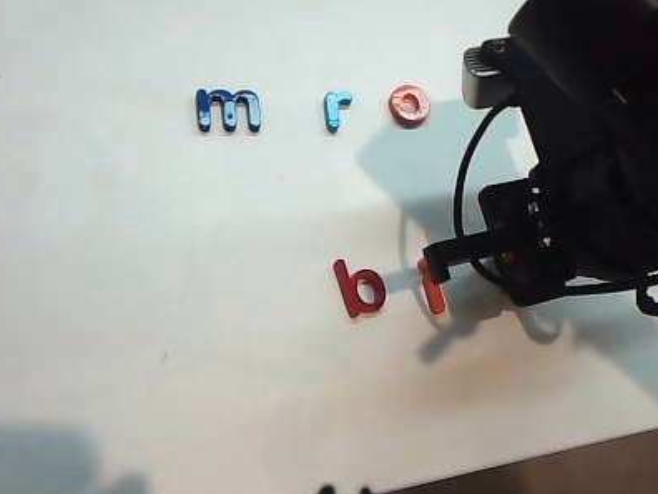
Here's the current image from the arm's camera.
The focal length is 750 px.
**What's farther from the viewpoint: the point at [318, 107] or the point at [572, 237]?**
the point at [318, 107]

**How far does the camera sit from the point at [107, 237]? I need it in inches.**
about 15.4 inches

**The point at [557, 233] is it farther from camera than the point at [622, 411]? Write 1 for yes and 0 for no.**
0

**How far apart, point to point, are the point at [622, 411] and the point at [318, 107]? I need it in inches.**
about 9.8 inches

